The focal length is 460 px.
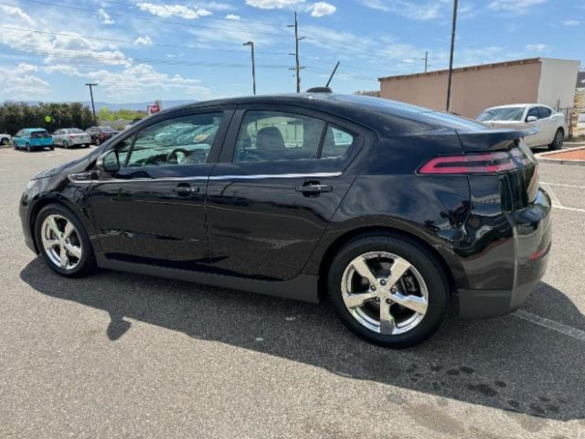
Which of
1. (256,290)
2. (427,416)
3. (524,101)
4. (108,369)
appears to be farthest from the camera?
(524,101)

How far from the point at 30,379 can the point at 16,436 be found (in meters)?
0.51

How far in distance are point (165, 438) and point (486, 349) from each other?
195cm

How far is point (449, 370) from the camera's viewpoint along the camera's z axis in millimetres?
2666

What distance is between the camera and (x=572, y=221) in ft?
18.9

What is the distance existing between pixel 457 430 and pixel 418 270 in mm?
876

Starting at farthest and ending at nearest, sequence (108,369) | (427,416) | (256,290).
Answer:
1. (256,290)
2. (108,369)
3. (427,416)

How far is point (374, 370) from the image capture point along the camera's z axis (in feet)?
8.83

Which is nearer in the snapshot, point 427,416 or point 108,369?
point 427,416

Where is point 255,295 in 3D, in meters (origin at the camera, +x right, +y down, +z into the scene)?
(-0.31, 0.63, 3.79)

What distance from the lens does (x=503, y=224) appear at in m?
2.55

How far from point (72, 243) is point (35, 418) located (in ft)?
7.09

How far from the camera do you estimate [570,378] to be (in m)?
2.53

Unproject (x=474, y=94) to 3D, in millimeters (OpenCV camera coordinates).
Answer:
(10003, -6874, 25188)

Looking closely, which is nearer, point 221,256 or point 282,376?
point 282,376

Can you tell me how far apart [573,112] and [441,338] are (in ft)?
76.3

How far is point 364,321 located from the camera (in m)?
2.98

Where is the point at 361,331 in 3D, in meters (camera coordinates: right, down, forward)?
(0.45, 0.72, 2.96)

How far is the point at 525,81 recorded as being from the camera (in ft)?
73.9

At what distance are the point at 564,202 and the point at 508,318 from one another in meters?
4.60

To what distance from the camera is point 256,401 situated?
244 cm

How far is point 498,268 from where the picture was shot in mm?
2586

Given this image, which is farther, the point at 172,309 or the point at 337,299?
the point at 172,309
